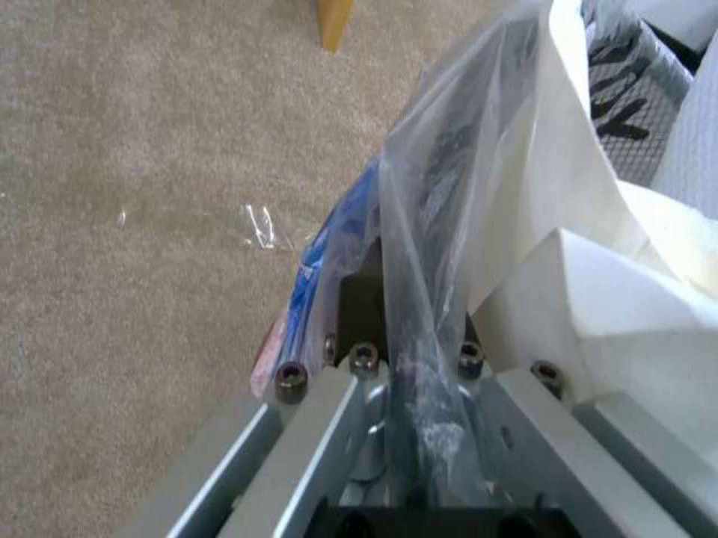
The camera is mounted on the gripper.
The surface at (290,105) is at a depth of 23.2 inches.
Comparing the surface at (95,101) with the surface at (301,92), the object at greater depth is the surface at (301,92).
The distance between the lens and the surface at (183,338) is 16.7 inches.
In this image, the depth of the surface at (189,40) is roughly 21.7 inches.
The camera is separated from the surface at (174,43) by 21.2 inches.
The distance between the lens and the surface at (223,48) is 22.5 inches.
